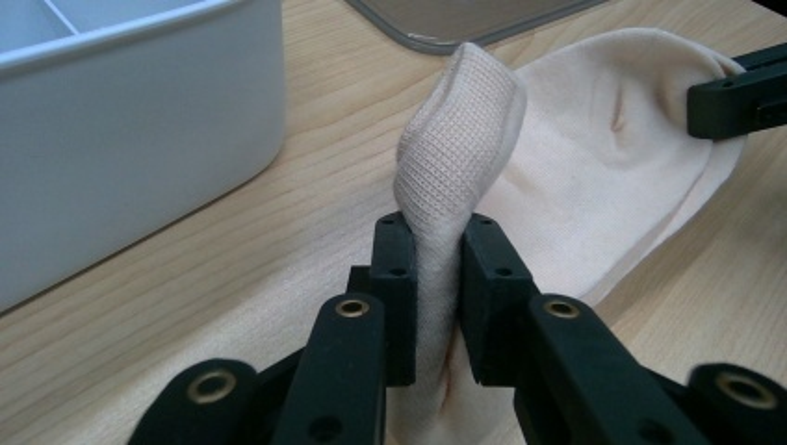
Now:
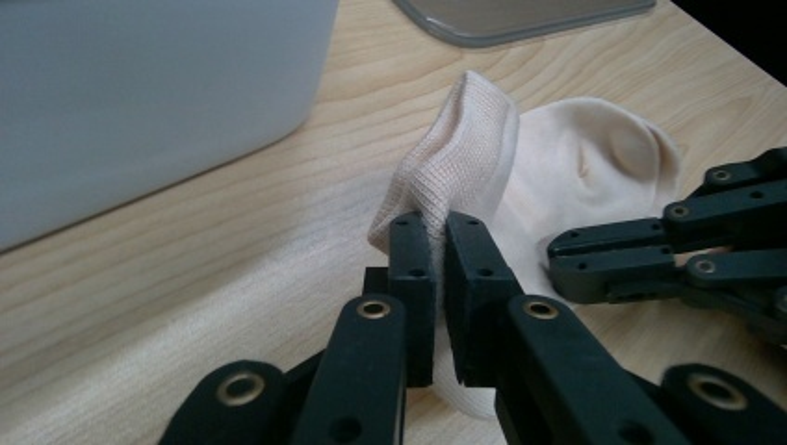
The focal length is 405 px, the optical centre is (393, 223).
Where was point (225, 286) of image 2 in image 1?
[201, 328]
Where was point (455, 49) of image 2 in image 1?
[436, 59]
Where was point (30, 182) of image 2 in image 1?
out of view
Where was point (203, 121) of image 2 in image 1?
[162, 172]
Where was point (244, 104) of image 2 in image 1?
[201, 151]
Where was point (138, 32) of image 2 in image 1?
[62, 104]
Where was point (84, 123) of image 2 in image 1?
[36, 193]
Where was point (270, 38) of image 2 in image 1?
[207, 85]
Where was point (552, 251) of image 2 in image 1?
moved
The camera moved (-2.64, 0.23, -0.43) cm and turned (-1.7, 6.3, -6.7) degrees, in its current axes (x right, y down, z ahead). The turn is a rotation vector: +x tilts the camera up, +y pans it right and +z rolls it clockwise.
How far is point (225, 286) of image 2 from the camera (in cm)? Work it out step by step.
Same point in image 1: (201, 328)
Lens distortion: small
Corrected for the turn = (201, 328) rotated by (1.7, -6.3, 6.7) degrees = (134, 294)
Parallax in x = 134 − 225 = -91 px
Pixels from centre = 134 − 393 = -259 px
Depth = (focal length × move right − pixels from centre × move ahead) ÷ parallax = (405 × (-2.64) − (-259) × (-0.43)) ÷ (-91) = (-1069.2 − 111.37) ÷ (-91) = -1180.57 ÷ (-91) = 13.0 cm
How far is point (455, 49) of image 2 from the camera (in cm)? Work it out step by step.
Same point in image 1: (436, 59)
Lens distortion: small
Corrected for the turn = (436, 59) rotated by (1.7, -6.3, 6.7) degrees = (411, 50)
Parallax in x = 411 − 455 = -44 px
Pixels from centre = 411 − 393 = 18 px
Depth = (focal length × move right − pixels from centre × move ahead) ÷ parallax = (405 × (-2.64) − 18 × (-0.43)) ÷ (-44) = (-1069.2 − (-7.74)) ÷ (-44) = -1061.46 ÷ (-44) = 24.1 cm
